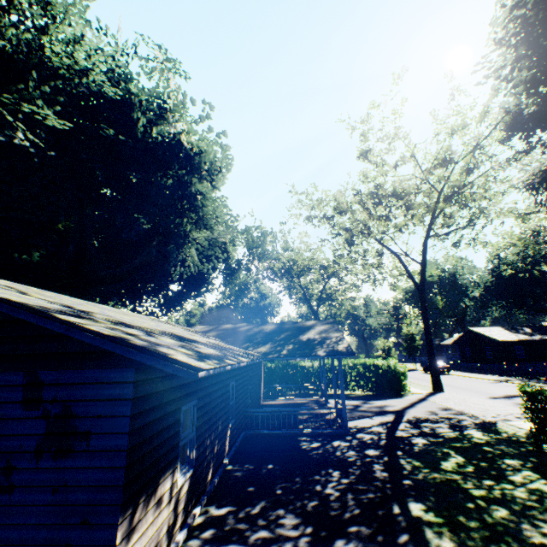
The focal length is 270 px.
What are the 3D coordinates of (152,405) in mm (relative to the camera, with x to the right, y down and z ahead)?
(-2178, 2378, 4926)

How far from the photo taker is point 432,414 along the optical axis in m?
16.2

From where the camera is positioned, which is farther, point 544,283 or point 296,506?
point 544,283

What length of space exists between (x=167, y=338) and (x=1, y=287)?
3.44 meters

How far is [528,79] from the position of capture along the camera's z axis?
19641 mm

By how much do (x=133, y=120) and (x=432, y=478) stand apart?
874 inches

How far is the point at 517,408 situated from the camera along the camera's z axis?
16844 millimetres

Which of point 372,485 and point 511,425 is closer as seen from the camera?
point 372,485

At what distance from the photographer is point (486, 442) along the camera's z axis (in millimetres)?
11141

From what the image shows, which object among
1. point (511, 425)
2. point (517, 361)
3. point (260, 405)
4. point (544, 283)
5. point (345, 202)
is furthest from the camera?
point (544, 283)

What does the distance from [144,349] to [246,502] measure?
6059 millimetres

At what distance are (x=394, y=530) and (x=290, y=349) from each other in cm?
866

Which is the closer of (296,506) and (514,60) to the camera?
(296,506)

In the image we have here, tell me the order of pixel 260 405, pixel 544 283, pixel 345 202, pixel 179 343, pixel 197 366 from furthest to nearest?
pixel 544 283 → pixel 345 202 → pixel 260 405 → pixel 179 343 → pixel 197 366

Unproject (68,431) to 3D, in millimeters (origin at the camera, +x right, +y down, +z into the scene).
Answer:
(-3172, 2444, 4238)

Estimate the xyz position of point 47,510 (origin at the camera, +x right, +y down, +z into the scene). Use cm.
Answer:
(-327, 343, 396)

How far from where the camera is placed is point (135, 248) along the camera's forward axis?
2411 centimetres

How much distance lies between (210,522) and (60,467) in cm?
411

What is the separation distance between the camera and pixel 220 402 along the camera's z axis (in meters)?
9.52

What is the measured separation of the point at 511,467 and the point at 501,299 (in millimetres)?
63085

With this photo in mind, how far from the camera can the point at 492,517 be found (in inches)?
246

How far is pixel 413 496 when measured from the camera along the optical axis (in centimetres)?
727

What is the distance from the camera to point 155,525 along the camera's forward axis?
4.81 meters
